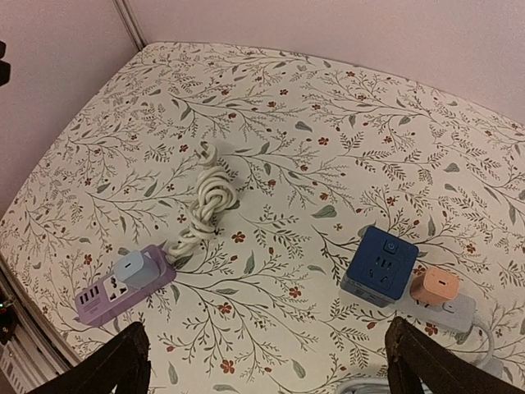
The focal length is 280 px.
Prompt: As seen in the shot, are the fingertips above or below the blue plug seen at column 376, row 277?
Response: below

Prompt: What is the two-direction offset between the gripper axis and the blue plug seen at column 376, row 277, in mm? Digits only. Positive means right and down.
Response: [+104, +81]

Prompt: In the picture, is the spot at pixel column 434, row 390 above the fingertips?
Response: no

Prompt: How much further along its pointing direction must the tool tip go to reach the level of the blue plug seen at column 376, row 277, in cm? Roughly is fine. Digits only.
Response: 12

